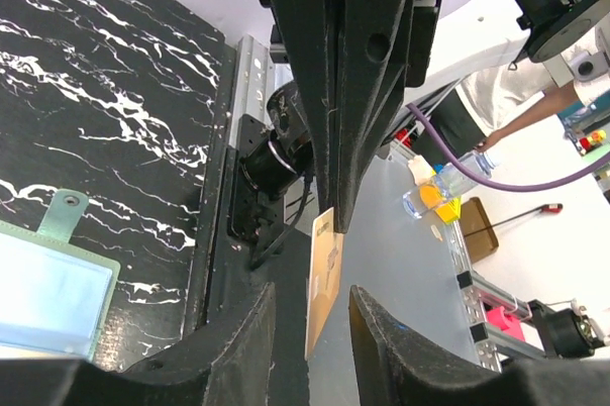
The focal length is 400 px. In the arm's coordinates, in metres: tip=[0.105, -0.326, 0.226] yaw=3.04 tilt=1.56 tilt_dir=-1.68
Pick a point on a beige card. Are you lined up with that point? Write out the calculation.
Beige card: at (319, 283)
Going straight down, the gripper lands at: (310, 293)
Error right in the image ≈ 0.002 m
Error up in the image ≈ 0.005 m
Image right, in the arm's axes = (cos(yaw), sin(yaw)) = (cos(3.04), sin(3.04)) = (-0.995, 0.101)
Image up, in the arm's axes = (-sin(yaw), cos(yaw)) = (-0.101, -0.995)
Move = error right × image right + error up × image up = 0.002 × (-0.995, 0.101) + 0.005 × (-0.101, -0.995) = (-0.002, -0.005) m
Goal = tip + move = (0.105, -0.326) + (-0.002, -0.005) = (0.103, -0.331) m
Distance to move = √((-0.002)² + (-0.005)²) = 0.005 m
Lined up (within 0.02 m)? 0.005 < 0.02, so yes
